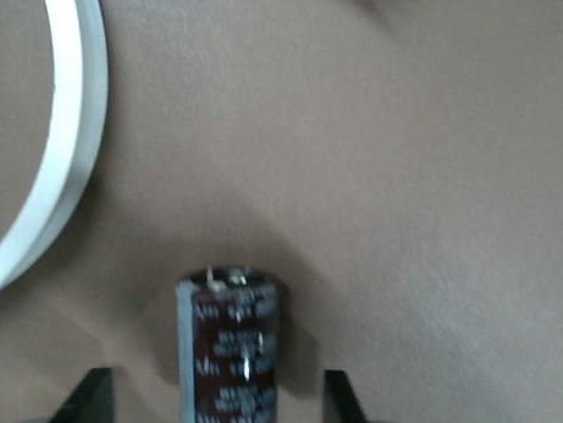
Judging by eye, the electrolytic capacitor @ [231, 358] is 12.9 centimeters from the camera.
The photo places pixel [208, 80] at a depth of 14.3 centimeters.
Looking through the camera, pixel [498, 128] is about 15.3 centimeters away.
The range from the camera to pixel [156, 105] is 14.2 centimeters.
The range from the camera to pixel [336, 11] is 14.3 centimeters.
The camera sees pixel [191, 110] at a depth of 14.4 centimeters.
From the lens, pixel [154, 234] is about 14.8 centimeters away.
